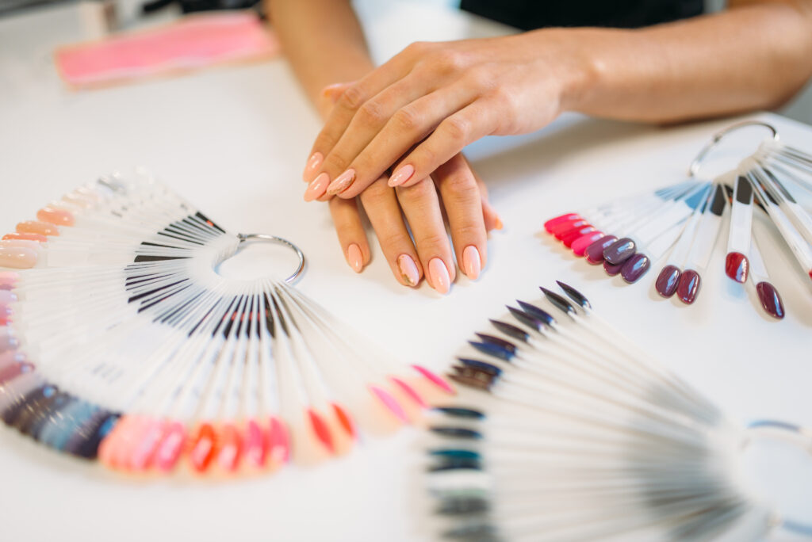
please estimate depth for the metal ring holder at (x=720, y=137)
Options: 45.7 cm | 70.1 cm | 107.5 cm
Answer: 45.7 cm
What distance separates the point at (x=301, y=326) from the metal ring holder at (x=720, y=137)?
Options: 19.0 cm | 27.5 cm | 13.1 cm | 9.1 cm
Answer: 27.5 cm
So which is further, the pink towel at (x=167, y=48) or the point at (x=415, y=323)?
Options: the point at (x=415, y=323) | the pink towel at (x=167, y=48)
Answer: the pink towel at (x=167, y=48)
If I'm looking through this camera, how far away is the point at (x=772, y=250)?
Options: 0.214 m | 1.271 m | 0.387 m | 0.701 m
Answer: 0.387 m
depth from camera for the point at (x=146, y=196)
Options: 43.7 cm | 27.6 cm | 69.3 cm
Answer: 43.7 cm
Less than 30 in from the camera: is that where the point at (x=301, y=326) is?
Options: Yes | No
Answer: Yes
